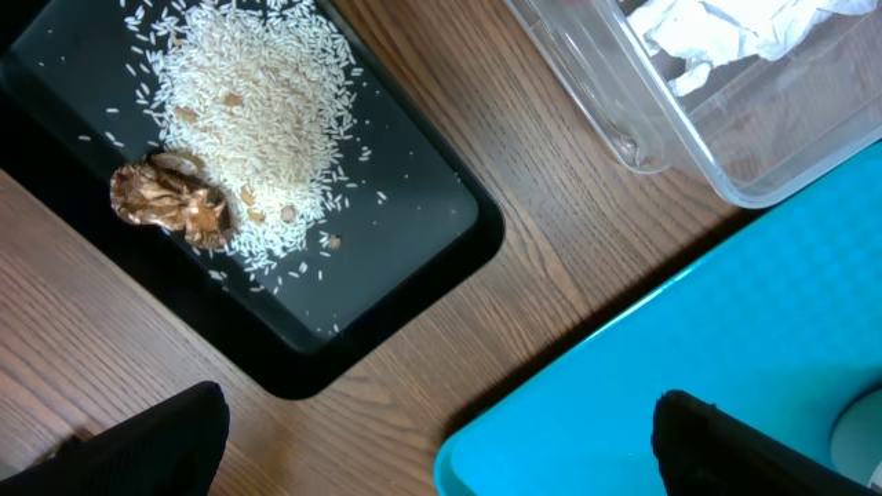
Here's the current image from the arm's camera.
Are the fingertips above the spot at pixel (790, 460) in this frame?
yes
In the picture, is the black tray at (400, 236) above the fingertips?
yes
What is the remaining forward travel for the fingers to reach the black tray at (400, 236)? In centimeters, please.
19.7
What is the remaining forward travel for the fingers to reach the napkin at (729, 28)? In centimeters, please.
18.8
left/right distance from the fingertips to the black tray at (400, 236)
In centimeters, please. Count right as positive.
-2.8
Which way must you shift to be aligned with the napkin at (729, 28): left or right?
right
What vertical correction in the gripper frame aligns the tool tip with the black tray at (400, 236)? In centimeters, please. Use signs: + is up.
-4.9
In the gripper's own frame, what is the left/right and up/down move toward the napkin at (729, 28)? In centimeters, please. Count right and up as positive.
(14.9, 7.4)
